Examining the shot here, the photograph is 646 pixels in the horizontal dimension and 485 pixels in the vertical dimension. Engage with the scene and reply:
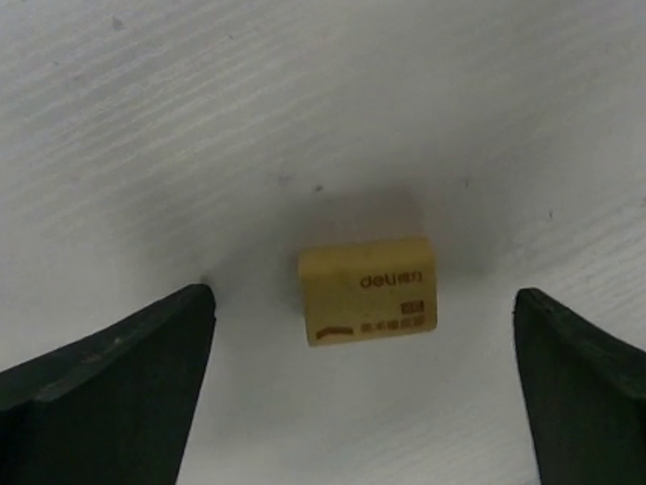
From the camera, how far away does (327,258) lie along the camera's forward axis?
0.469 feet

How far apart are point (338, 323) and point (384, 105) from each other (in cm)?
5.2

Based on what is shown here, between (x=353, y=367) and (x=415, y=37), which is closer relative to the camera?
(x=415, y=37)

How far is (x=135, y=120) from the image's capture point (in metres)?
0.133

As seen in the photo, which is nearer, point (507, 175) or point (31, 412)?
point (31, 412)

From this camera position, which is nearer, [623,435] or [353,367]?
[623,435]

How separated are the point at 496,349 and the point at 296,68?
9.3 cm

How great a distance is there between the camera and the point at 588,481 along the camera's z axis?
0.301 feet

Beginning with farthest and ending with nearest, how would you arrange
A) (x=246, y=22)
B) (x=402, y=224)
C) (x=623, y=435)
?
(x=402, y=224) → (x=246, y=22) → (x=623, y=435)

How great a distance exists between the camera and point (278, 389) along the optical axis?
0.166 meters

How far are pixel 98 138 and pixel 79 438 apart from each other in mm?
69

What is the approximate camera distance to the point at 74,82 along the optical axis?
129 mm

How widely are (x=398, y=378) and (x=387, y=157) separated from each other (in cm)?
6.4

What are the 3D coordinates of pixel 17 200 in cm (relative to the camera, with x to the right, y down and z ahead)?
(-6.7, -0.9, 13.9)

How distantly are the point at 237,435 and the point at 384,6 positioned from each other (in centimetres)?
12.0

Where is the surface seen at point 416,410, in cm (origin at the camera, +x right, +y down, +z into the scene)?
(2.7, 4.8, 17.2)

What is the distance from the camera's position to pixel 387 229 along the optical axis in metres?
0.146

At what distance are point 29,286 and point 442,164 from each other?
0.102 m

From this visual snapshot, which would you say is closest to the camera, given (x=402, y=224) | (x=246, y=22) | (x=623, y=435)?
(x=623, y=435)

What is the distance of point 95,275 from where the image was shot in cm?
14.8

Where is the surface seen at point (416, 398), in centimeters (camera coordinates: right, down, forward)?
(2.7, 4.4, 17.0)

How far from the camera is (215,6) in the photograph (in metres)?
0.123

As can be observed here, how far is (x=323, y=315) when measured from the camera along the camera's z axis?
0.471 feet
